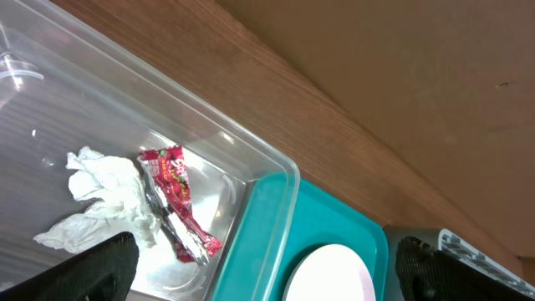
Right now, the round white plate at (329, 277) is 37.1cm from the gripper tips.
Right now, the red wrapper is 23.0cm from the gripper tips.
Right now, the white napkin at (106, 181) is 23.7cm from the gripper tips.
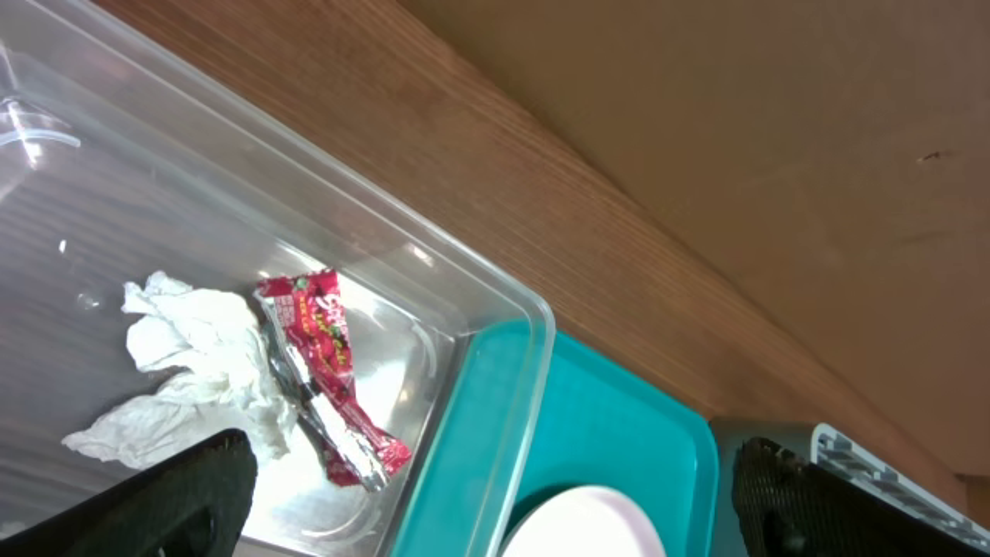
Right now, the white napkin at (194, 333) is 23.7cm from the gripper tips.
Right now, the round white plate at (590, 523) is 35.6cm from the gripper tips.
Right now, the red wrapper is 23.0cm from the gripper tips.
